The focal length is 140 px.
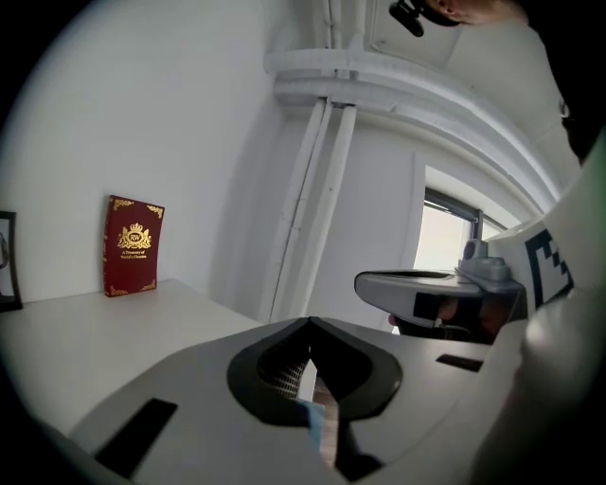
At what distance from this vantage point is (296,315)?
70.5 centimetres

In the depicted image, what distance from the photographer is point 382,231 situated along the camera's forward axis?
0.820 metres

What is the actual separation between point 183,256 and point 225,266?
0.299 metres

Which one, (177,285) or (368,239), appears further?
(368,239)

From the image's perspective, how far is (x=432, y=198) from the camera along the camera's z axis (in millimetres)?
992

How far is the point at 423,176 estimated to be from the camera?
0.776m

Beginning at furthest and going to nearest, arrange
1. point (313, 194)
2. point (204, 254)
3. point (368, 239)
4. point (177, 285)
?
point (368, 239)
point (313, 194)
point (204, 254)
point (177, 285)

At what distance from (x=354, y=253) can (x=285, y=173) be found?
2.265 ft

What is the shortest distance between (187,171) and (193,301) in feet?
1.511

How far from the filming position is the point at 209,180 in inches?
20.46

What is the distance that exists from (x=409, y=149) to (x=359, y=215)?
0.670m

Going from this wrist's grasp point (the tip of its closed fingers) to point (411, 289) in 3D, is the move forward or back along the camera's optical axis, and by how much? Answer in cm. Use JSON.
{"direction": "back", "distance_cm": 2.3}

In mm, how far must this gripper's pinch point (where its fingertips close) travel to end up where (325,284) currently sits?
784

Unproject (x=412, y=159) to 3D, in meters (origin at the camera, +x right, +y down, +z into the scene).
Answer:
(0.762, -0.604, 0.788)

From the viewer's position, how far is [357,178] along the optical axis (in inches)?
33.27

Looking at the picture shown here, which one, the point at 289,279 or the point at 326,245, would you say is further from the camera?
the point at 326,245

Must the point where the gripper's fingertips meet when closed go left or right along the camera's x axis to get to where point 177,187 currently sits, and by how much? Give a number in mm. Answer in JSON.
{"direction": "left", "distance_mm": 460}

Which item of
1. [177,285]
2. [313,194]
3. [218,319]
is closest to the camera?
[218,319]

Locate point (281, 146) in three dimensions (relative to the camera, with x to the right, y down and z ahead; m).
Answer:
(-0.170, -0.718, 0.919)

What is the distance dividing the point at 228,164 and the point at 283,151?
1.578 ft

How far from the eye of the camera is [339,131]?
27.79 inches

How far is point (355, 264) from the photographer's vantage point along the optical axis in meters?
0.839

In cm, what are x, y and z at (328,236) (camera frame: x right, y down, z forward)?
(14.1, -4.9, 86.2)

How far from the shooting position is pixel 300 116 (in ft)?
2.968

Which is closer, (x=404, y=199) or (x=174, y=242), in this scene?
(x=174, y=242)

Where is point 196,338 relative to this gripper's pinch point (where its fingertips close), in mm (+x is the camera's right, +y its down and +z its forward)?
(-254, 160, 133)

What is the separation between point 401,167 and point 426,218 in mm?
562
